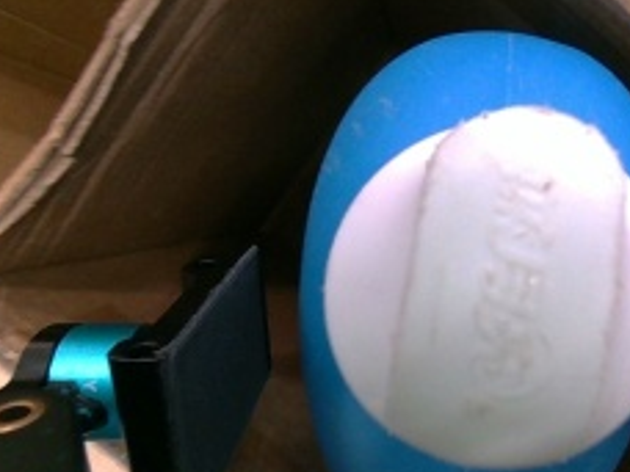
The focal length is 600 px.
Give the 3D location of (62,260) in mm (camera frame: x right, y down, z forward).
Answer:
(-49, 5, 128)

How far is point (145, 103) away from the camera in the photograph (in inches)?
4.44

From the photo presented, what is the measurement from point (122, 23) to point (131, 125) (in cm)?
2.2

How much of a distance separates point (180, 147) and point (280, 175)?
102 mm

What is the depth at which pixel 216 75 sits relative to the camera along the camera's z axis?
0.431ft

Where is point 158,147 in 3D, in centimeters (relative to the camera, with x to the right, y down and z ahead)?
(-3.1, -1.8, 13.1)

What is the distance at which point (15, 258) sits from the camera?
11.2 centimetres

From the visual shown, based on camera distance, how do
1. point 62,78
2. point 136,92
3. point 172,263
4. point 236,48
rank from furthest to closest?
point 62,78 > point 172,263 > point 236,48 > point 136,92

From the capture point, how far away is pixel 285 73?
0.548ft

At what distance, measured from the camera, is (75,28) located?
256 millimetres

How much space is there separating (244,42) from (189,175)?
1.51 inches

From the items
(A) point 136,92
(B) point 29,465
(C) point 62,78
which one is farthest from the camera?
(C) point 62,78

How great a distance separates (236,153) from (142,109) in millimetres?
64

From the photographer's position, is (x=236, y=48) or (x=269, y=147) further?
(x=269, y=147)

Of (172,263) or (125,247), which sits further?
(172,263)

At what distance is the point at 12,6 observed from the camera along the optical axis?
0.229 metres

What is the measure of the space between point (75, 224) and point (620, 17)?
102 mm

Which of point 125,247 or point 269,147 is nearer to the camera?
point 125,247

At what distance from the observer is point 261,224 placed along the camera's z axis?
266 mm

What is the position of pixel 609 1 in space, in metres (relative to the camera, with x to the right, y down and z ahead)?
(0.041, -0.033, 0.081)

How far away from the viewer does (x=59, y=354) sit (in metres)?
0.079

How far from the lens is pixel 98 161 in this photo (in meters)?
0.112

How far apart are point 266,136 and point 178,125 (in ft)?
0.204
